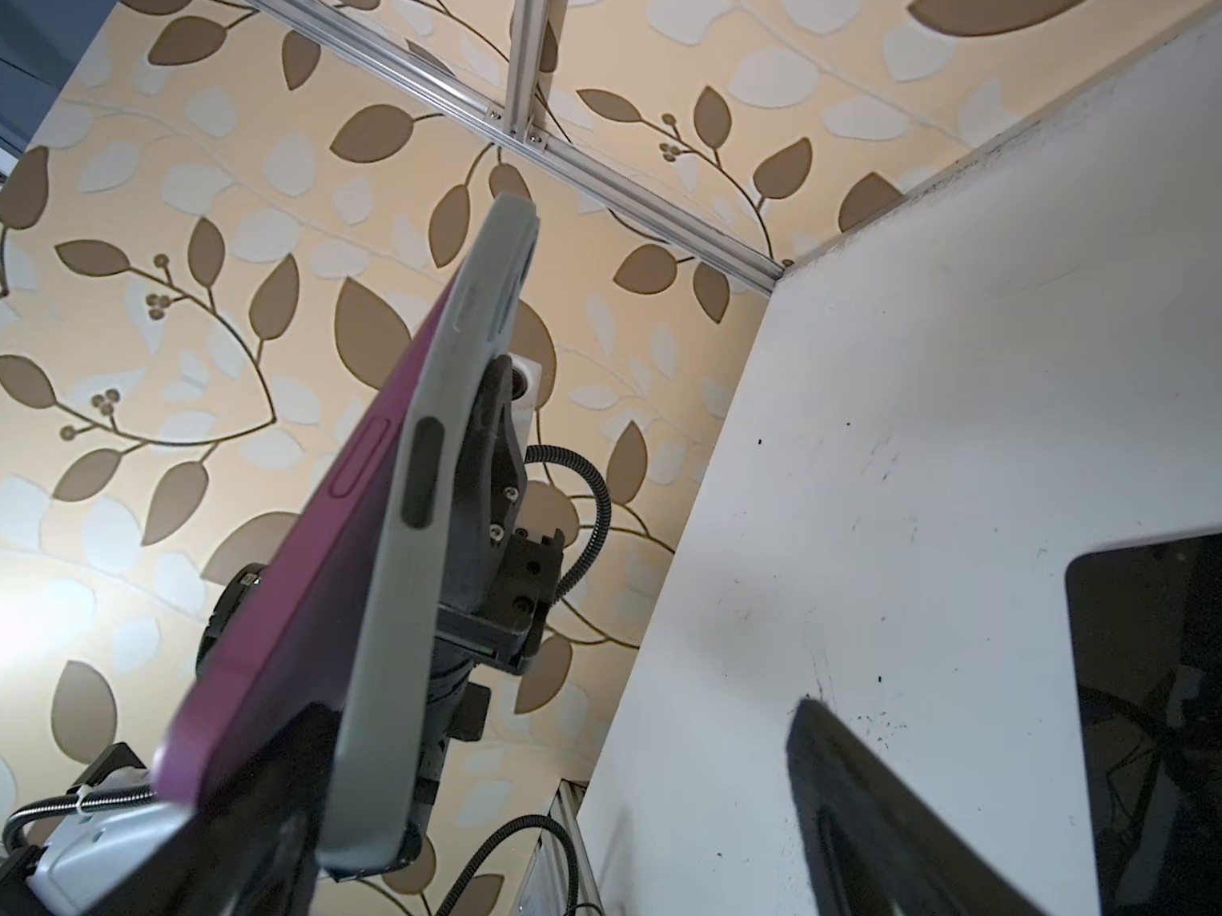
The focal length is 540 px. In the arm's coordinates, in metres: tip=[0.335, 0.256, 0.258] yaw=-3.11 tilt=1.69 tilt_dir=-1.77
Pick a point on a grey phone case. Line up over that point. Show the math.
Grey phone case: at (388, 622)
Going straight down, the gripper lands at: (555, 731)
Gap right in the picture ≈ 0.009 m (measured in the arm's xy plane; from this camera angle, the point appears left of the landing spot)
Gap up in the picture ≈ -0.006 m (measured in the arm's xy plane; from this camera angle, the point appears above the landing spot)
Picture right, in the arm's axes = (cos(yaw), sin(yaw)) = (cos(-3.11), sin(-3.11)) = (-1.000, -0.032)
Picture up, in the arm's axes = (-sin(yaw), cos(yaw)) = (0.032, -1.000)
Move = gap right · picture right + gap up · picture up = 0.009 · (-1.000, -0.032) + (-0.006) · (0.032, -1.000) = (-0.009, 0.006) m
Target = tip + move = (0.335, 0.256) + (-0.009, 0.006) = (0.326, 0.262) m
Distance to move = √((-0.009)² + 0.006²) = 0.011 m
Already lined up (within 0.02 m)? 0.011 < 0.02, so yes
